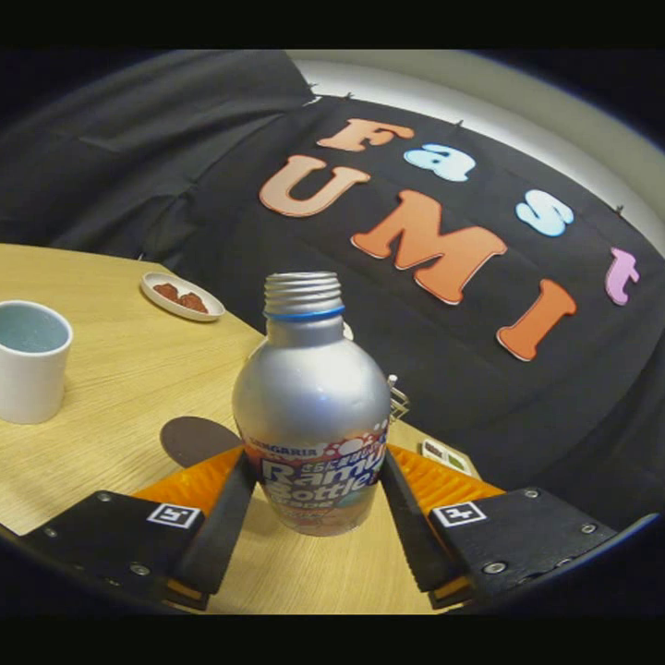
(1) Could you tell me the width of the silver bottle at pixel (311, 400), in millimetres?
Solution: 59 millimetres.
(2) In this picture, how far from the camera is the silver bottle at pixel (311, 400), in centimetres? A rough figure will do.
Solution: 10 centimetres.
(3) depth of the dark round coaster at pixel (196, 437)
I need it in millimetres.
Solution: 277 millimetres.
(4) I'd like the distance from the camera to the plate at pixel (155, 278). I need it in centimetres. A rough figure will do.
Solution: 56 centimetres.
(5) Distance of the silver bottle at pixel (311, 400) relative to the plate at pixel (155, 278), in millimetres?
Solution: 596 millimetres.
